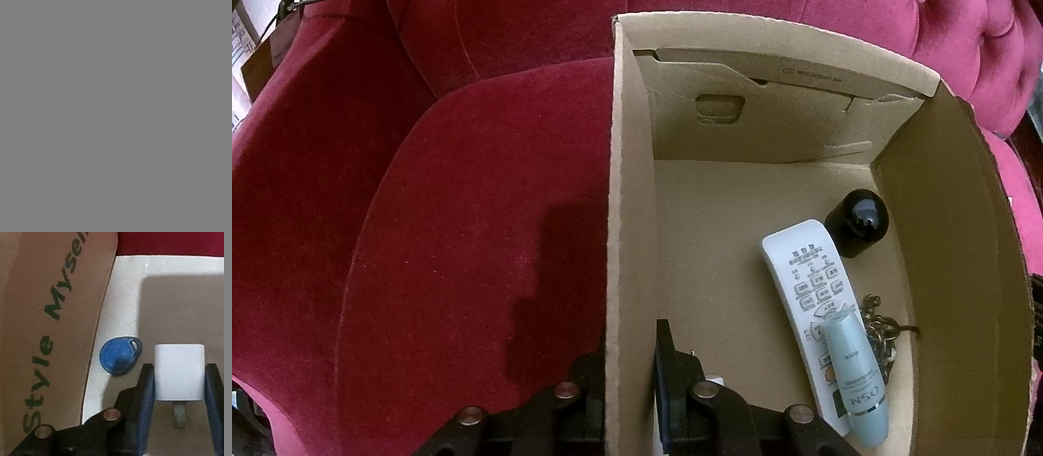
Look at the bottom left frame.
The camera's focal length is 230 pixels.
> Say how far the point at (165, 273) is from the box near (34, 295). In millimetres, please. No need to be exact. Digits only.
106
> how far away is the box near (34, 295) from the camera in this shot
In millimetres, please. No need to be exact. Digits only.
106
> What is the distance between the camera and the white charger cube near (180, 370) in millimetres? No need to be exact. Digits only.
109
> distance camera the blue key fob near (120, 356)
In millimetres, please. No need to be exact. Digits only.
164
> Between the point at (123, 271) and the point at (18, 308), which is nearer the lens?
point at (18, 308)
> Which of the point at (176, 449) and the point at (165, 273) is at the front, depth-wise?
point at (176, 449)
